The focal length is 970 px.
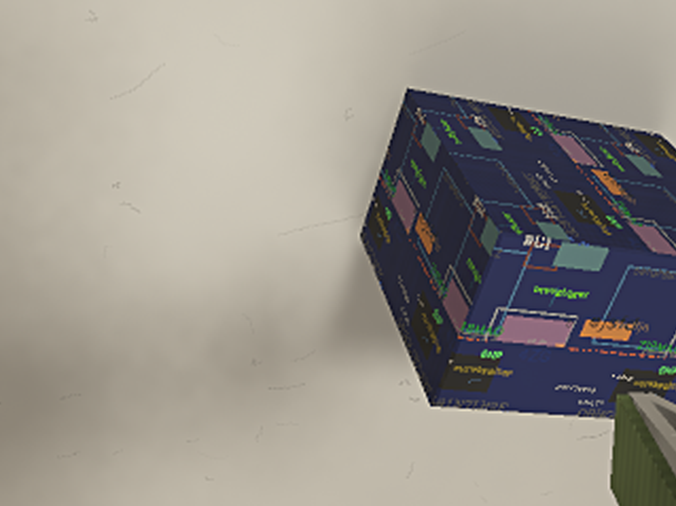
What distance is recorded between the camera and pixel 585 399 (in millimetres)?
263

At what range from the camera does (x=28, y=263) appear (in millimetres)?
305

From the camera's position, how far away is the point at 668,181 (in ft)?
0.945

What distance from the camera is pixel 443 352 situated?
250mm

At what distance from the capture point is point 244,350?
0.341m

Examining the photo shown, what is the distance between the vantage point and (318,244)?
32.3 centimetres

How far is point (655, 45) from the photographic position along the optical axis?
12.11 inches
